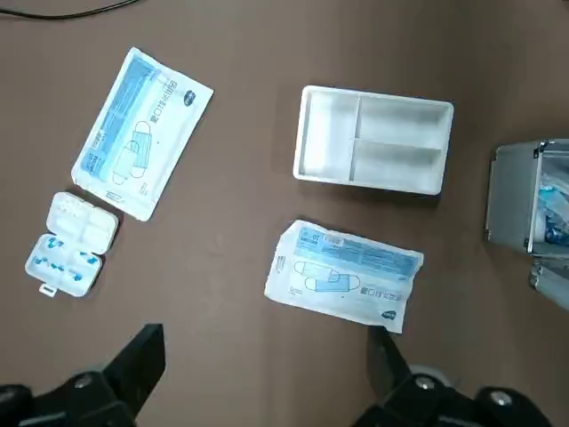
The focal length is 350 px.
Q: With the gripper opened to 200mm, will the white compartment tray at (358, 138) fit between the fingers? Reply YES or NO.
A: YES
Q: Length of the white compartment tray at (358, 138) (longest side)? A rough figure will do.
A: 235mm
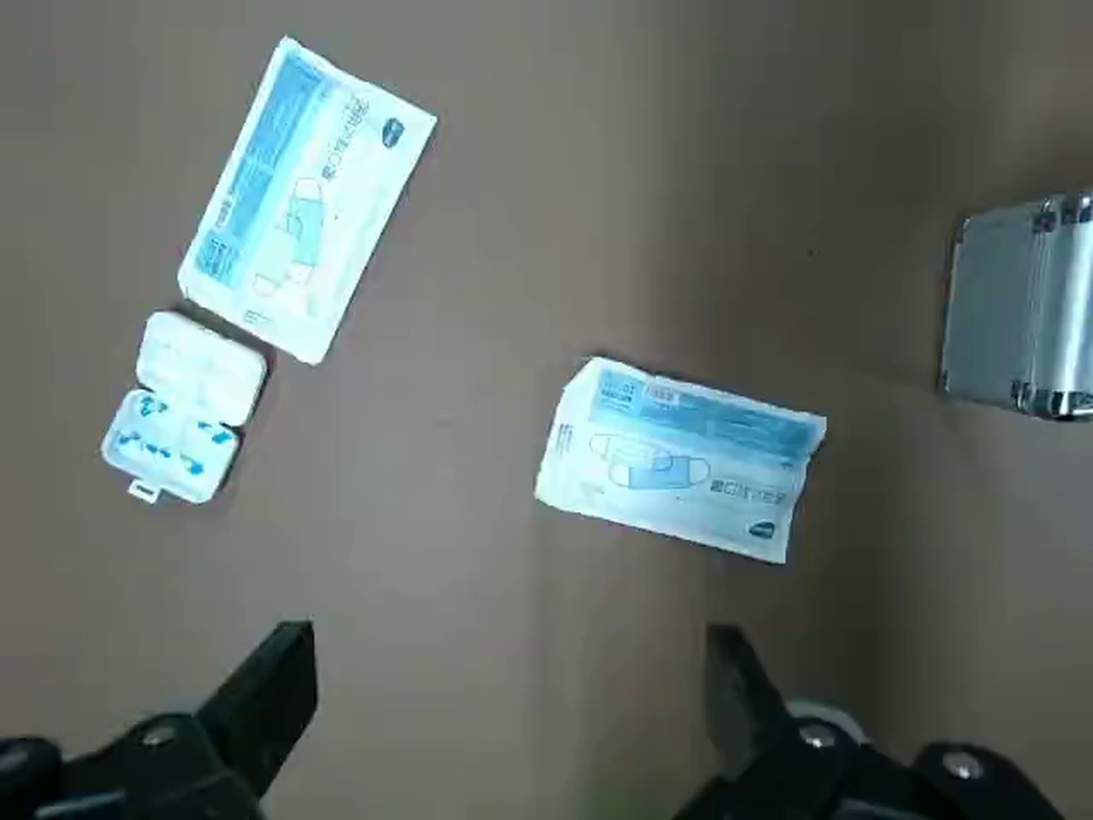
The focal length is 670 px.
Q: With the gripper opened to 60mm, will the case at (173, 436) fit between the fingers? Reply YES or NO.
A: NO
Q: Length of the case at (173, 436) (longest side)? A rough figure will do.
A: 171mm
